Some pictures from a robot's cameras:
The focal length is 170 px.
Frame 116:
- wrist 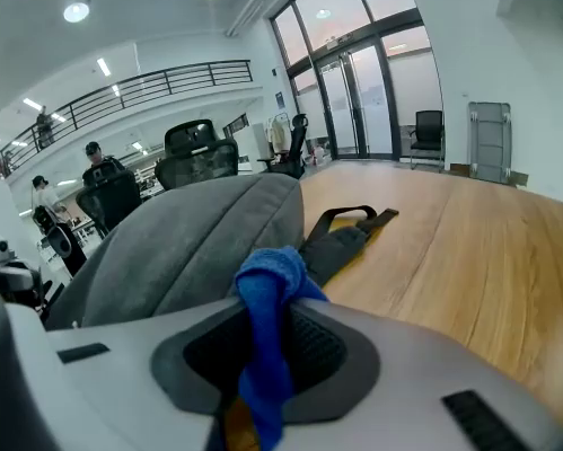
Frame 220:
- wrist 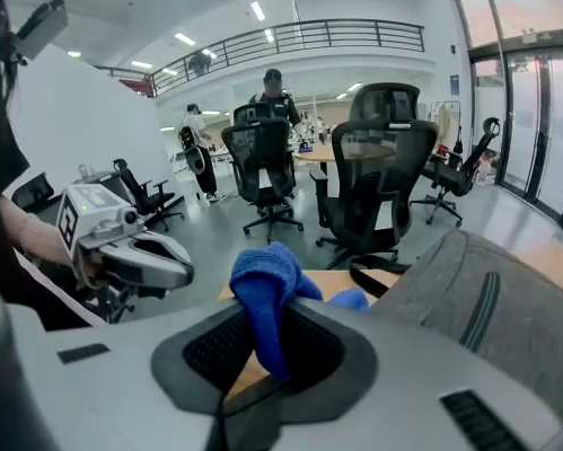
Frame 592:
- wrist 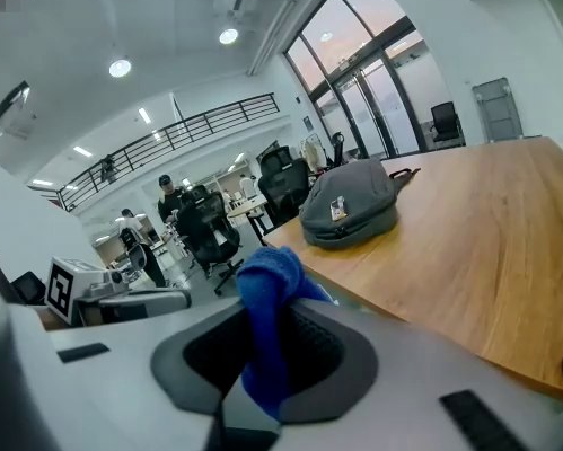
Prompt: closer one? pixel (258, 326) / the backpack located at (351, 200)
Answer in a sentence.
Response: Comparing pixel (258, 326) with the backpack located at (351, 200), the nearer to the camera is pixel (258, 326).

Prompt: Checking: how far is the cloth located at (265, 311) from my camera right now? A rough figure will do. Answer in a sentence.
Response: The camera sees the cloth located at (265, 311) at a depth of 95 mm.

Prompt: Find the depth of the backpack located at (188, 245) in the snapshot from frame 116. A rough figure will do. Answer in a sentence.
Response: The backpack located at (188, 245) in the snapshot from frame 116 is at a depth of 134 mm.

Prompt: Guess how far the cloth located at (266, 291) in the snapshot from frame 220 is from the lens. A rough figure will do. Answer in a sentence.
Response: In camera coordinates, the cloth located at (266, 291) in the snapshot from frame 220 has a depth of 98 mm.

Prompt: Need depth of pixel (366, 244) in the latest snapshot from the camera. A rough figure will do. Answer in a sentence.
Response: Looking through the camera, pixel (366, 244) in the latest snapshot is about 410 mm away.

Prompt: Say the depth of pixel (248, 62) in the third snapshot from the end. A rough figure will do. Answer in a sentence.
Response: Pixel (248, 62) in the third snapshot from the end sits 3920 mm from the camera.

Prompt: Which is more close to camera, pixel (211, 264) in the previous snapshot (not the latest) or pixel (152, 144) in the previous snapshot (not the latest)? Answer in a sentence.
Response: Looking at pixel (211, 264) in the previous snapshot (not the latest) and pixel (152, 144) in the previous snapshot (not the latest), the camera sits closer to pixel (211, 264) in the previous snapshot (not the latest).

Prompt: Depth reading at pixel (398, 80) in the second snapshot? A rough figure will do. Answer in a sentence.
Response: Relative to the camera, pixel (398, 80) in the second snapshot sits at a depth of 3022 mm.

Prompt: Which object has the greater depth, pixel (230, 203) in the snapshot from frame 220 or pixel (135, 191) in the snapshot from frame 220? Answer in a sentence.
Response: Of the pair pixel (230, 203) in the snapshot from frame 220 and pixel (135, 191) in the snapshot from frame 220, the one farther out is pixel (230, 203) in the snapshot from frame 220.

